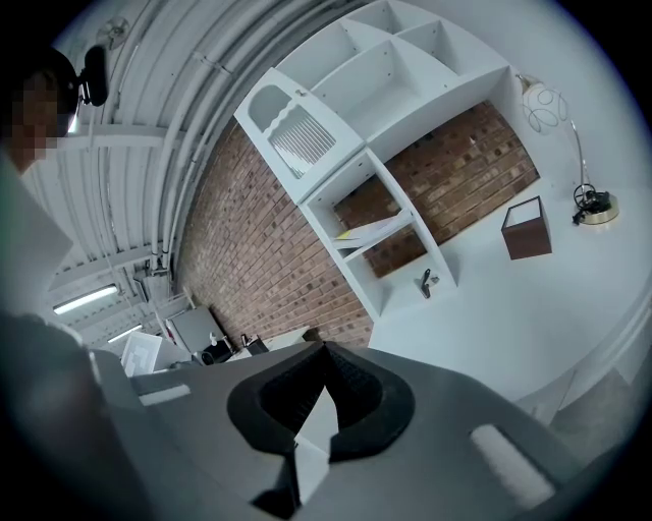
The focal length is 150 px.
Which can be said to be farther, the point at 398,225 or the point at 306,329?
the point at 306,329

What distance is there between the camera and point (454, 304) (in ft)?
1.083

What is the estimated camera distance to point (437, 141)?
507 millimetres

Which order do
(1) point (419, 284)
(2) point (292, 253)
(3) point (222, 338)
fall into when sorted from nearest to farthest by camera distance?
(1) point (419, 284) → (2) point (292, 253) → (3) point (222, 338)

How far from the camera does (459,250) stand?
1.590 feet

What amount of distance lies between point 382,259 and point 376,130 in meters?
0.613

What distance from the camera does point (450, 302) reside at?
348mm

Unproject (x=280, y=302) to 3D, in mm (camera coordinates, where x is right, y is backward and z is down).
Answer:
(-357, -1170, 319)

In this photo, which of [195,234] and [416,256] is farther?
[195,234]

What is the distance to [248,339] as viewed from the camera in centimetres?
159.3

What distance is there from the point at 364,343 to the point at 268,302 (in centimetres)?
81.9

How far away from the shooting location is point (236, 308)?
150.0 centimetres

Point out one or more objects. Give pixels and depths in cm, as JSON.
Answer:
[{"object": "book", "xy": [369, 231], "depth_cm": 48.9}]

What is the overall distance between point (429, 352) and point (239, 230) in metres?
1.356

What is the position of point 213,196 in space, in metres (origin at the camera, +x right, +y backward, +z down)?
(-1.067, -1.210, -0.623)

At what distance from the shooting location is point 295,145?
48.1cm

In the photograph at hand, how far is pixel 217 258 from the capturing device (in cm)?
141.3

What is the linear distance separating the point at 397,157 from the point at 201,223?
189.5cm
